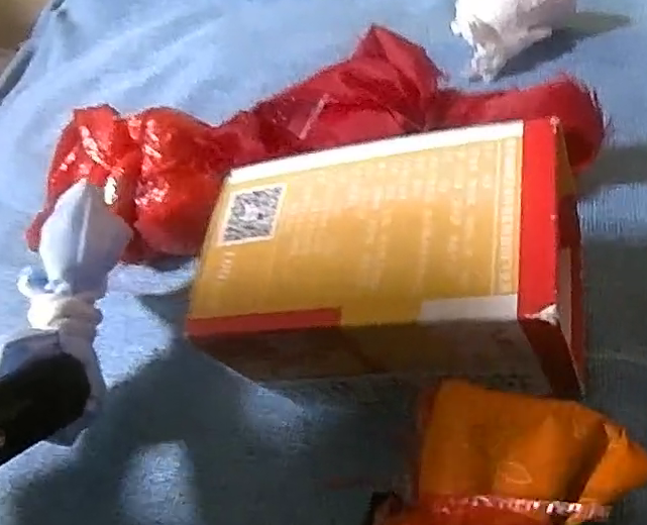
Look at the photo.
[request] I'd like to know the distance between the spot at pixel (x=165, y=94) and the spot at pixel (x=404, y=317). Use centimetres.
[reply] 28
[request] What distance separates the spot at pixel (x=165, y=94) from the camera, in centimetres?
[reply] 34
[request] Need to know the nearer one: the spot at pixel (x=404, y=317) or the spot at pixel (x=145, y=350).
[reply] spot at pixel (x=404, y=317)
[request] whats closer to the camera the spot at pixel (x=20, y=155) or the spot at pixel (x=503, y=165)
[reply] spot at pixel (x=503, y=165)
[request] whether the spot at pixel (x=225, y=155) is farther from the viewer than the spot at pixel (x=281, y=25)
Answer yes or no.
[reply] No.
